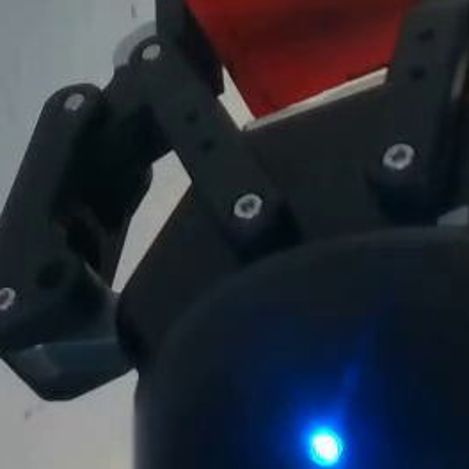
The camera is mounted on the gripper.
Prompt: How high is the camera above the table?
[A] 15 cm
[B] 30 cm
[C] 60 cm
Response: [B] 30 cm

